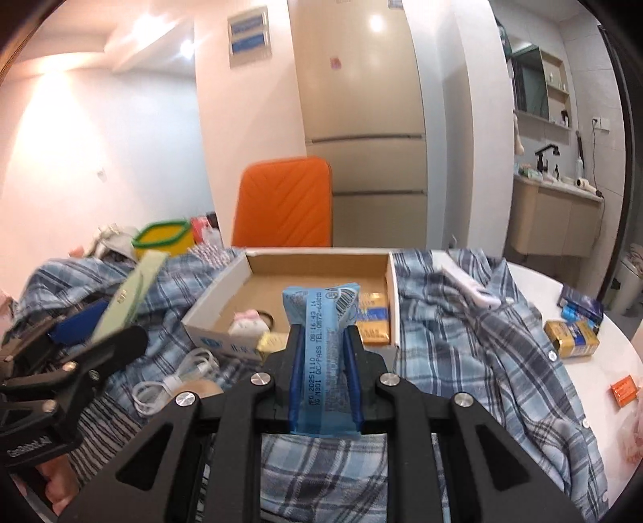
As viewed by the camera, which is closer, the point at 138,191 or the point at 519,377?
the point at 519,377

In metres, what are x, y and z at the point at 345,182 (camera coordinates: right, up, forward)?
(0.109, 0.374, 1.026)

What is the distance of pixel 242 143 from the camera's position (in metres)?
1.505

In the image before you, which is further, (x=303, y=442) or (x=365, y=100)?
(x=365, y=100)

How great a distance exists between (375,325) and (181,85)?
3.791m

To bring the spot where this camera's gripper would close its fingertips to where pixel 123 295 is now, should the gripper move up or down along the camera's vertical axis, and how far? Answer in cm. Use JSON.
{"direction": "up", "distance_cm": 2.0}

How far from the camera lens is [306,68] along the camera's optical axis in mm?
796

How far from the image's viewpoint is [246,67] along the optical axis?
3.980ft

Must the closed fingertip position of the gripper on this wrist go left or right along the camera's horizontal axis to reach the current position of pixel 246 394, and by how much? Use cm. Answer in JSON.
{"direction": "left", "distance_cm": 2.5}

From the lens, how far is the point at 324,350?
108 mm

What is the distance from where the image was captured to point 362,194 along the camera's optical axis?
103.5 centimetres

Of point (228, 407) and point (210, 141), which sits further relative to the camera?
point (210, 141)

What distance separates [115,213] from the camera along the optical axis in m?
1.908

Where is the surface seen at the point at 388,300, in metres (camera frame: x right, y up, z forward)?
(0.088, -0.041, 0.310)

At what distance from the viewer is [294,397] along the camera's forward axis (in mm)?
74

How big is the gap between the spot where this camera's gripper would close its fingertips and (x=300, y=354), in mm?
30

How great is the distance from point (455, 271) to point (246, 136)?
1622 mm

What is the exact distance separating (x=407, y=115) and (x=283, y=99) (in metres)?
0.897

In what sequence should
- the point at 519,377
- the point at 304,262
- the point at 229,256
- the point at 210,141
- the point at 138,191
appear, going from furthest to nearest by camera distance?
the point at 138,191
the point at 210,141
the point at 229,256
the point at 304,262
the point at 519,377

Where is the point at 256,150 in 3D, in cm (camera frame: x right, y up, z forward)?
(-44.3, 81.1, 151.7)

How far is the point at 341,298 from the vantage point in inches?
4.95

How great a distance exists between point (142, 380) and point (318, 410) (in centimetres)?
25.1

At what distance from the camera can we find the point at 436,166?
54.00 inches

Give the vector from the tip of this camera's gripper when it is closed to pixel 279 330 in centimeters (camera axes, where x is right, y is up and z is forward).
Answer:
(-5.1, -3.8, 16.6)

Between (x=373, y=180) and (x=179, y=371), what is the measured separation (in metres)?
0.993

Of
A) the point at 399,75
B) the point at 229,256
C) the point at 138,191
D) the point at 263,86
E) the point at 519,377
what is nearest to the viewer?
the point at 519,377

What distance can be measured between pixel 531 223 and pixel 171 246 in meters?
1.527
